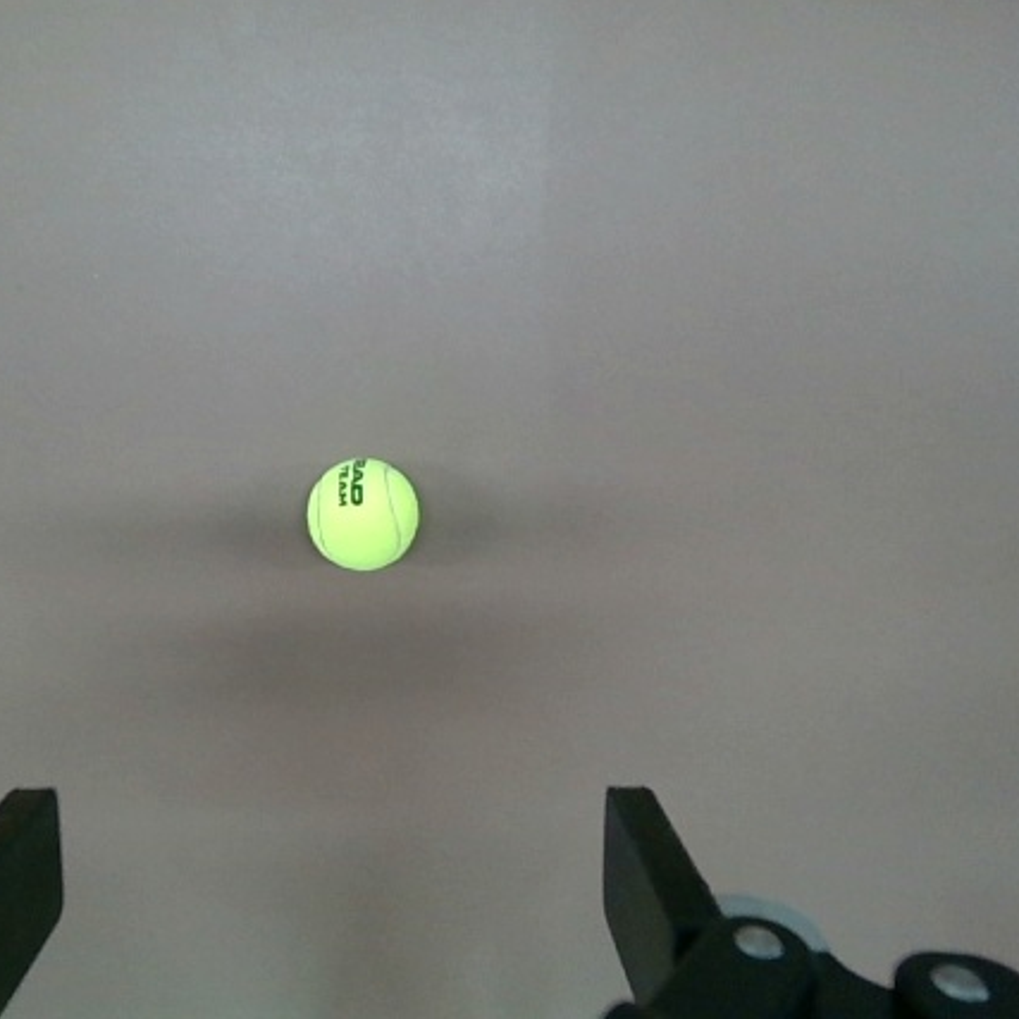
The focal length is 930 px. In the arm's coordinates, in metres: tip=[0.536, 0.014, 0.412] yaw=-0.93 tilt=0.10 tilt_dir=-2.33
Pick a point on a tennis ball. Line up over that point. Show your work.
Tennis ball: pixel (359, 516)
Where the gripper would land: (364, 430)
Error right in the picture ≈ -0.003 m
Error up in the picture ≈ -0.036 m
Picture right, in the arm's axes = (cos(yaw), sin(yaw)) = (cos(-0.93), sin(-0.93)) = (0.598, -0.802)
Picture up, in the arm's axes = (-sin(yaw), cos(yaw)) = (0.802, 0.598)
Move = error right × picture right + error up × picture up = -0.003 × (0.598, -0.802) + (-0.036) × (0.802, 0.598) = (-0.031, -0.019) m
New position = tip + move = (0.536, 0.014) + (-0.031, -0.019) = (0.505, -0.005) m
Length of the move = √((-0.031)² + (-0.019)²) = 0.036 m
Lined up already (within 0.02 m)? 0.036 ≥ 0.02, so no
